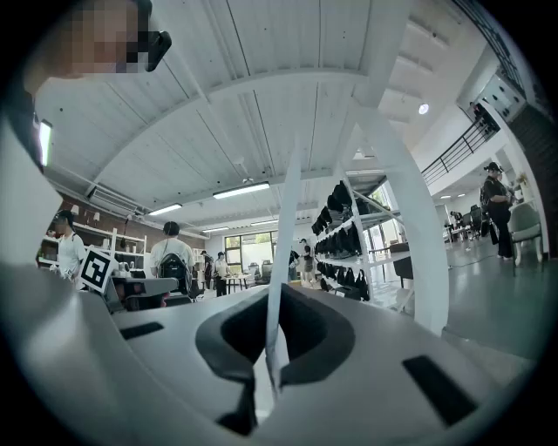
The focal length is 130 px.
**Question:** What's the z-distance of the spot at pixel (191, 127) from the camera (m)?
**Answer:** The range from the camera to the spot at pixel (191, 127) is 1.37 metres.

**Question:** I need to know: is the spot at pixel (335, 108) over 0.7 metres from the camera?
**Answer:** Yes.

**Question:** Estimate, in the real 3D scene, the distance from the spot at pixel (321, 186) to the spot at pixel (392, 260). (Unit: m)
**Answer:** The spot at pixel (321, 186) and the spot at pixel (392, 260) sit about 2.87 metres from each other.

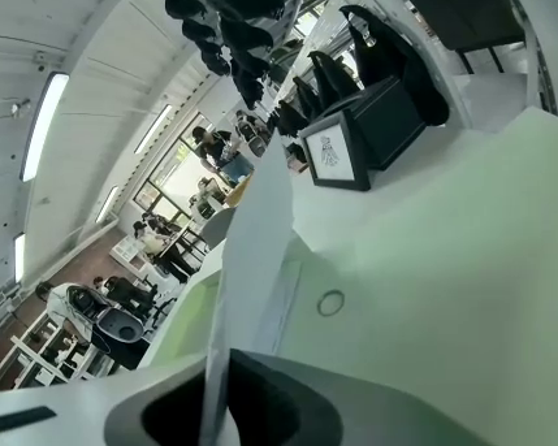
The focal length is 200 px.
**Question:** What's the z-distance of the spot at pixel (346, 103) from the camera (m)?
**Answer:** The range from the camera to the spot at pixel (346, 103) is 0.35 metres.

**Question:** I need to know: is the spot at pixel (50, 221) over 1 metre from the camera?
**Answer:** Yes.

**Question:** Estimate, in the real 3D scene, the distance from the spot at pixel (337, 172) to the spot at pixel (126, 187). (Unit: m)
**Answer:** The spot at pixel (337, 172) and the spot at pixel (126, 187) sit about 5.32 metres from each other.

